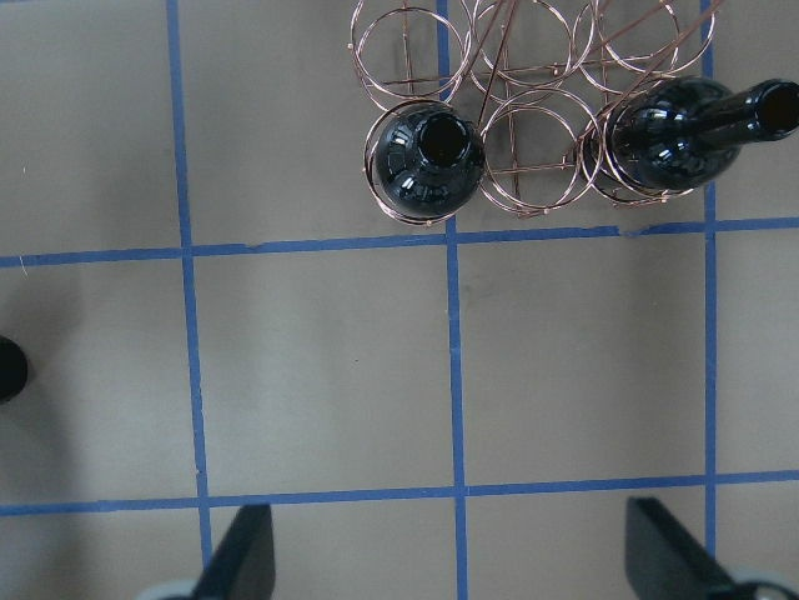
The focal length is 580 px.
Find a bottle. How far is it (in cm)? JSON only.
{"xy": [428, 153], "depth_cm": 27.5}
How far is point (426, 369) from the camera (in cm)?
54.0
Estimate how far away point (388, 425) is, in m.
0.544
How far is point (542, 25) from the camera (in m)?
0.516
